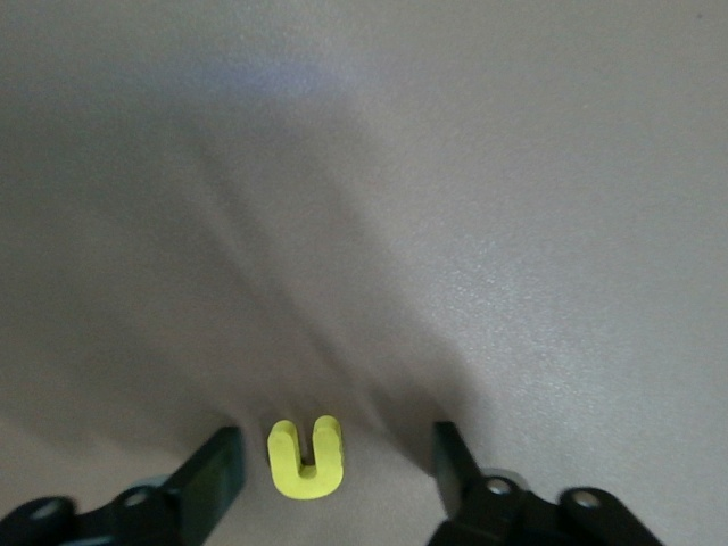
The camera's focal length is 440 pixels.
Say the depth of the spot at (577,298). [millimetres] about 146 mm
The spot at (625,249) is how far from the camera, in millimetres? about 145 mm
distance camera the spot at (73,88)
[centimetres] about 14 cm
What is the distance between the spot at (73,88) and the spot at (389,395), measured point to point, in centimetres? about 14 cm
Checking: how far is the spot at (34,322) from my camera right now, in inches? about 6 in
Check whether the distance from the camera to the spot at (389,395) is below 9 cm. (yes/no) no
